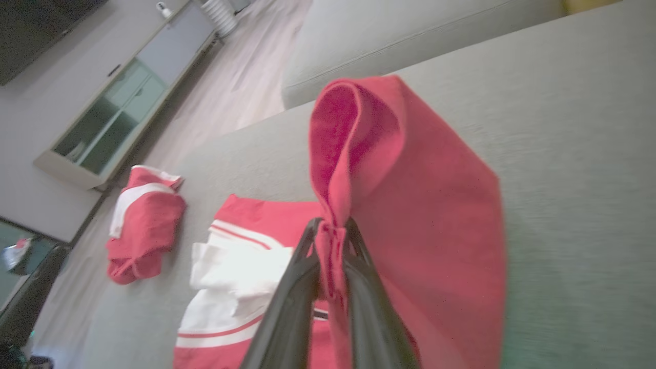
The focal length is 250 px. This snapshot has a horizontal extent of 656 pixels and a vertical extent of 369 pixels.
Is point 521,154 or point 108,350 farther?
point 108,350

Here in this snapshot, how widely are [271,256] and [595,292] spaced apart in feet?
0.754

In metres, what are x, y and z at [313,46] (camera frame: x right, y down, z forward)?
(-0.035, -0.365, 0.574)

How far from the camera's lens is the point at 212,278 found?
0.820 ft

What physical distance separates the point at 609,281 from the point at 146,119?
2.580 meters

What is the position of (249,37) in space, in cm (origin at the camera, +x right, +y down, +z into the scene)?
(-74.9, -159.8, 237.2)

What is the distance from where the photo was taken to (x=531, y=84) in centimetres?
21.9

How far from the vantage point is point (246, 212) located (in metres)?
0.299

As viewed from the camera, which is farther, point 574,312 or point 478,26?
point 478,26

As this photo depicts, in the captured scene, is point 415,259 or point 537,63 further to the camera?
point 537,63

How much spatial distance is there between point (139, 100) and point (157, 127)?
394mm

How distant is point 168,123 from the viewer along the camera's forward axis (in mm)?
2198

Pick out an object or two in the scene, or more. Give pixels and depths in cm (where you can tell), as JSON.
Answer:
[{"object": "low cabinet", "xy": [123, 103], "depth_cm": 186.6}, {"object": "pinched red cloth", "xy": [410, 205]}]

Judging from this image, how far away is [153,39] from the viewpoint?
207.5 cm

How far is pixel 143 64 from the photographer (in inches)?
78.67

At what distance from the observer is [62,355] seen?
1.189 meters

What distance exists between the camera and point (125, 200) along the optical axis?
14.93 inches

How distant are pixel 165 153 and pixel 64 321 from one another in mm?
1187
